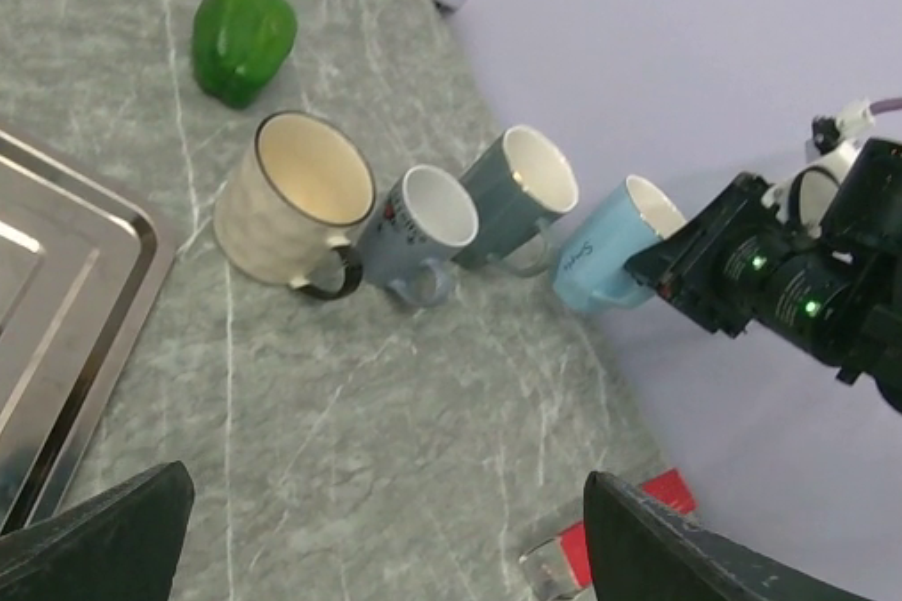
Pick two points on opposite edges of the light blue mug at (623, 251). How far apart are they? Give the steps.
Physical size: about 12.4 cm
Opposite edges: (568, 307), (672, 204)
Size in pixels = sqrt((672 - 568)^2 + (307 - 204)^2) = 146 px
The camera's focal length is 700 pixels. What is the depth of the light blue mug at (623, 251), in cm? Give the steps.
Depth = focal length * physical size / size in pixels = 700 * 12.4 / 146 = 59.5 cm
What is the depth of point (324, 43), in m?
0.651
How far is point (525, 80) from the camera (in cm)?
78.9
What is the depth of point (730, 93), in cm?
64.1
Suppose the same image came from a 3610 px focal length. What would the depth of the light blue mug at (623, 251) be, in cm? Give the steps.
Depth = focal length * physical size / size in pixels = 3610 * 12.4 / 146 = 306.6 cm
